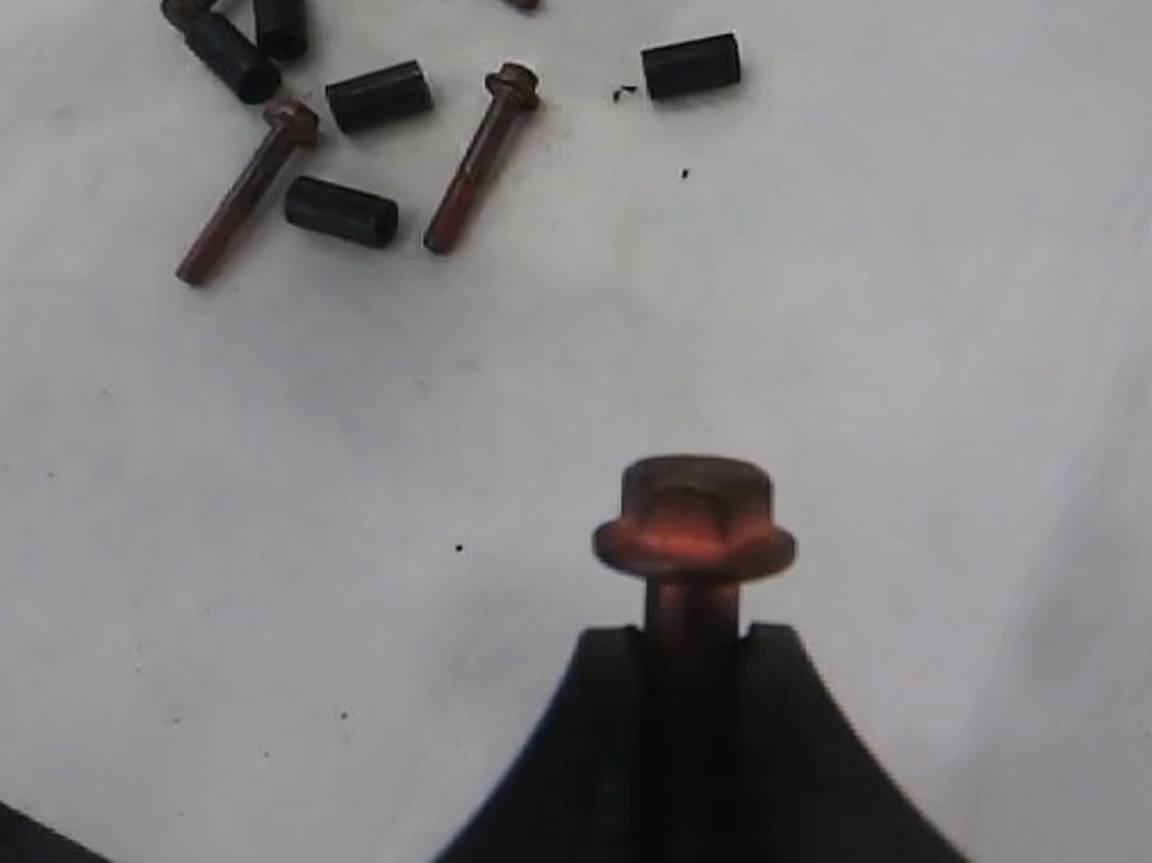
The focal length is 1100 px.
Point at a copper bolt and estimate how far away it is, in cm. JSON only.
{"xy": [513, 87], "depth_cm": 39.5}
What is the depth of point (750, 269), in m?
0.38
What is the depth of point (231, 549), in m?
0.35
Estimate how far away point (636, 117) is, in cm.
40.5
